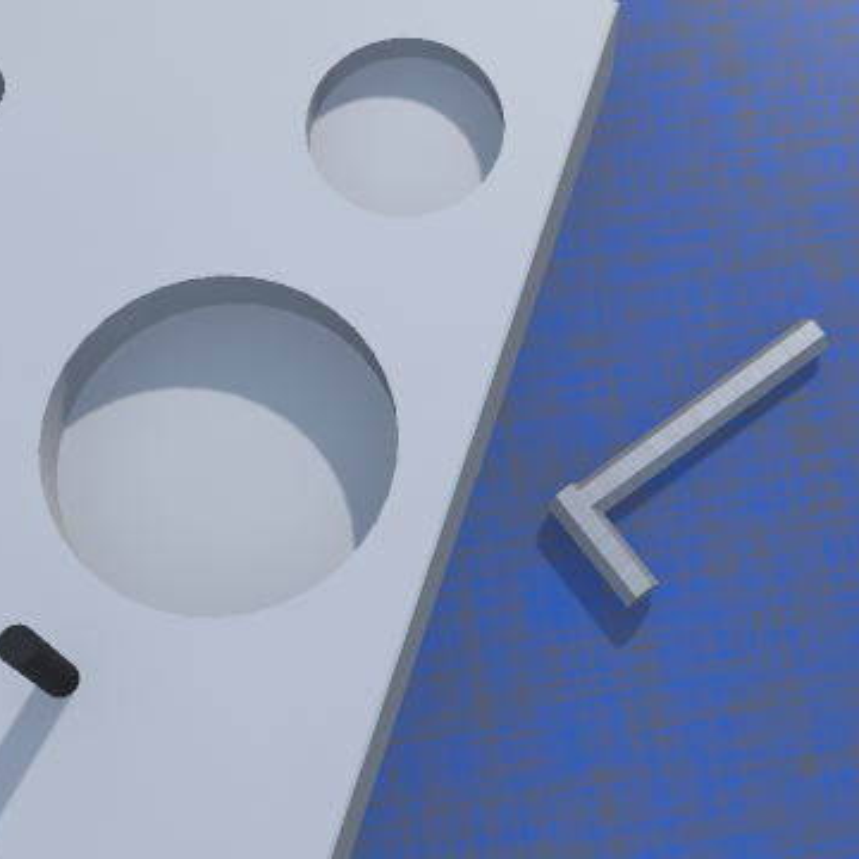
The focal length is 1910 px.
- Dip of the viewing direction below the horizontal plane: 72 degrees
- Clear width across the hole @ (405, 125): 2.9 centimeters
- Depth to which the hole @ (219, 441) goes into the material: 1.1 centimeters
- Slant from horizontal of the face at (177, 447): 0 degrees
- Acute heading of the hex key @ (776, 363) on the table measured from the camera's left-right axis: 36 degrees
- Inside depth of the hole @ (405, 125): 0.6 centimeters
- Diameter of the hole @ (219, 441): 4.9 centimeters
